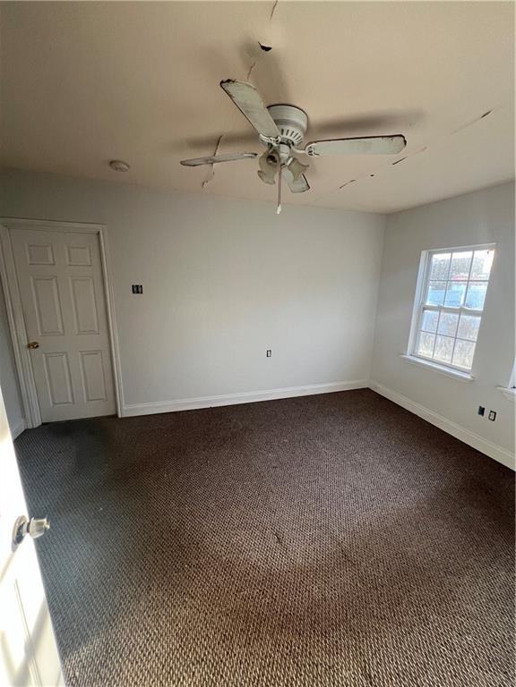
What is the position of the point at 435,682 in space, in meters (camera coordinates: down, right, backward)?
(1.39, 0.73, -1.13)

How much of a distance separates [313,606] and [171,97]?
2.68m

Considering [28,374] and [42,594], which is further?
[28,374]

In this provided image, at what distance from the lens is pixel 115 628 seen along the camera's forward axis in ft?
4.17

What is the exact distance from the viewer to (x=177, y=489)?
212 cm

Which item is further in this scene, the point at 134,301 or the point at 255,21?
the point at 134,301

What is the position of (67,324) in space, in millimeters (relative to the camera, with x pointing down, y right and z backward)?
(-198, -1958, -2848)

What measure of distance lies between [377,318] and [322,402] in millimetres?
1470

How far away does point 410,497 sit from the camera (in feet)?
6.93

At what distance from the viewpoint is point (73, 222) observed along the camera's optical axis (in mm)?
2641

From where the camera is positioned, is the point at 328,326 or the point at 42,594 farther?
the point at 328,326

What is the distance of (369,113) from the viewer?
4.95 feet

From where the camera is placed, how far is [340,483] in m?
2.24

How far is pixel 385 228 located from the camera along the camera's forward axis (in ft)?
12.2

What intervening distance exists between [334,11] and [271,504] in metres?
2.56

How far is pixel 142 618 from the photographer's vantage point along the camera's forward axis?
1312 mm

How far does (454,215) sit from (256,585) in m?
3.56

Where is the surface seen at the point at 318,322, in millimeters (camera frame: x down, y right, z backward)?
(-284, 816, -3734)

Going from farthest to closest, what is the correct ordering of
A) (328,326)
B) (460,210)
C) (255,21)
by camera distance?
1. (328,326)
2. (460,210)
3. (255,21)

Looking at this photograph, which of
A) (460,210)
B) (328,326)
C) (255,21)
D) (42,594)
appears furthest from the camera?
(328,326)

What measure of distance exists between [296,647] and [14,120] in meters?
3.16

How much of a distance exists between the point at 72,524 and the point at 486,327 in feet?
12.2

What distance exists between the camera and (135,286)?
2.93 m
